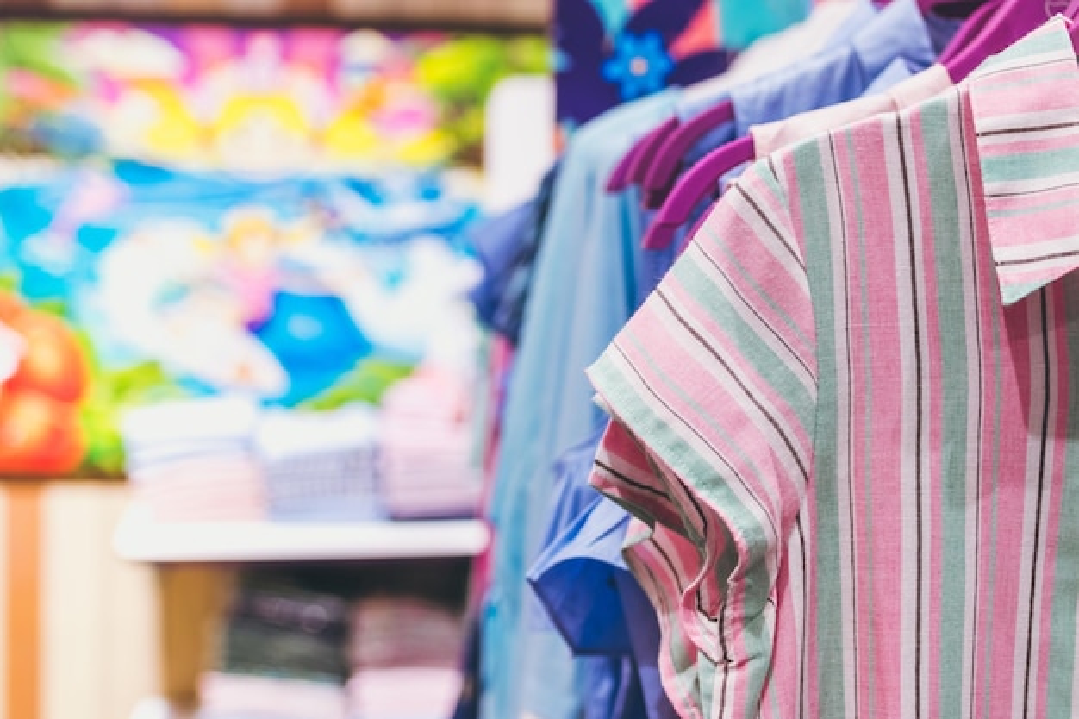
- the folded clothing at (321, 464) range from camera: 3.84 m
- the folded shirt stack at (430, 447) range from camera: 3.85 m
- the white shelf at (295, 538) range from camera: 3.80 m
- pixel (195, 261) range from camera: 4.31 m
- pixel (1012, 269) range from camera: 2.09 m
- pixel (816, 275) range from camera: 2.12 m
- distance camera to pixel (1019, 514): 2.14 m
